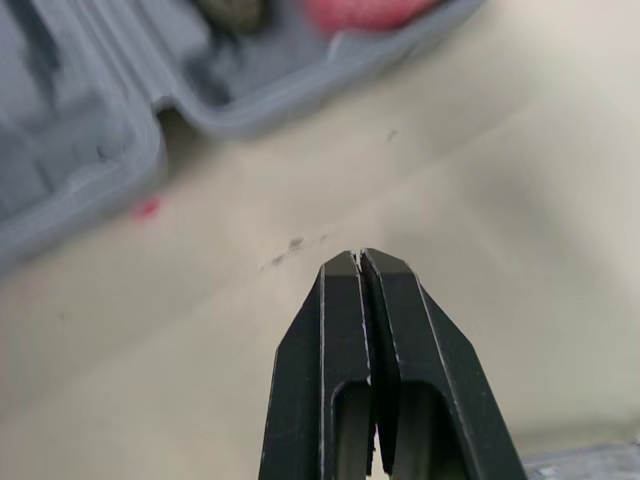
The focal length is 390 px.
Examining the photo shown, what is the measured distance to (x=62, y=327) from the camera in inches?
4.72

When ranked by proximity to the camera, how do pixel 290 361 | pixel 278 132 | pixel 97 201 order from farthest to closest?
pixel 278 132
pixel 97 201
pixel 290 361

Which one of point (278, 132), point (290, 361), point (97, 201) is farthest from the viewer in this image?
point (278, 132)

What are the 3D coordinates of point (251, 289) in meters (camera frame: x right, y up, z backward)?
(-0.023, -0.016, -0.130)

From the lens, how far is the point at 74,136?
0.418ft

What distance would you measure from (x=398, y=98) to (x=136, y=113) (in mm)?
95

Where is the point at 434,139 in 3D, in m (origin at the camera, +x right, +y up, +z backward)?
(0.043, 0.039, -0.150)

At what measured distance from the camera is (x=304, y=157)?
142 millimetres

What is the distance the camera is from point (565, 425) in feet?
0.409

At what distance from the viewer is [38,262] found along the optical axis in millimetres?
124

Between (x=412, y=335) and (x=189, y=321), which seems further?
(x=189, y=321)

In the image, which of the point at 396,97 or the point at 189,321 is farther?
the point at 396,97

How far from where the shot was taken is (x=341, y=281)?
74mm

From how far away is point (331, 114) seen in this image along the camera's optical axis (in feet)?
0.484

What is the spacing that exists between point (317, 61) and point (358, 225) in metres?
0.062

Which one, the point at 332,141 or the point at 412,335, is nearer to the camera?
the point at 412,335

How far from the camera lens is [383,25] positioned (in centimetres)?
14.4

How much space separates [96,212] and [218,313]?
0.049 meters

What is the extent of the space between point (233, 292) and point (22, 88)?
0.099 meters

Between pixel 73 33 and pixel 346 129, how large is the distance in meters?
0.102

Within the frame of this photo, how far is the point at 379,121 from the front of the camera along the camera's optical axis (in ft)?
0.488

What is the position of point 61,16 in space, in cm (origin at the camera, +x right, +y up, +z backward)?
(-9.2, 7.9, -13.7)
